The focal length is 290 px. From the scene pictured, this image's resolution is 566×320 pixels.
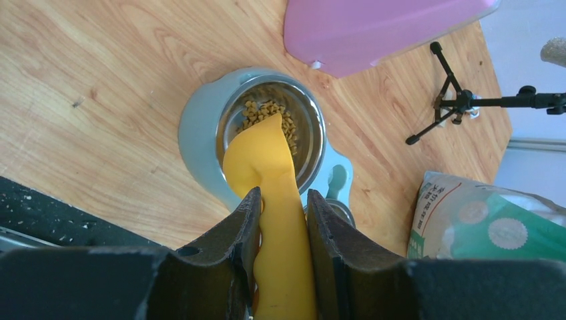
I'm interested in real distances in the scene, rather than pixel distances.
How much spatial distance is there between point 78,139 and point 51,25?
88mm

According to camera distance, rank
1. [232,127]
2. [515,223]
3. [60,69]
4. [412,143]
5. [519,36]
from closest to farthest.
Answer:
[60,69], [232,127], [515,223], [412,143], [519,36]

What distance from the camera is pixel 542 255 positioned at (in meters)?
0.33

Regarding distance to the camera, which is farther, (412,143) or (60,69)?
(412,143)

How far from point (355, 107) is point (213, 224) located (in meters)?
0.27

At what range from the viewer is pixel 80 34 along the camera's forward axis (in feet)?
0.75

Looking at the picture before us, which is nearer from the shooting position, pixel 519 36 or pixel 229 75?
pixel 229 75

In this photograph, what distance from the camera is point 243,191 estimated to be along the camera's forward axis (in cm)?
19.6

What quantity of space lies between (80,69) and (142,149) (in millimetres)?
80

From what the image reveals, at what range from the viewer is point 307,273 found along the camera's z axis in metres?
0.11

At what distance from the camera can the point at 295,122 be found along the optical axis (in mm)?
336

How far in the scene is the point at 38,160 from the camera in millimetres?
224

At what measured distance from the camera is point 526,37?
2.079ft

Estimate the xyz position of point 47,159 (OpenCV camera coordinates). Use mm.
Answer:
(-192, -3, 227)

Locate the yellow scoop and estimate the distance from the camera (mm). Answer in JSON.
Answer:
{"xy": [261, 157], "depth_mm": 183}

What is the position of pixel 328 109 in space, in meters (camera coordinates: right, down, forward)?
(0.057, -0.075, 0.403)

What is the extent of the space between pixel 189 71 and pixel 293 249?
0.763ft

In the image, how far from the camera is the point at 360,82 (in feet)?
1.43

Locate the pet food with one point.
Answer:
(267, 110)
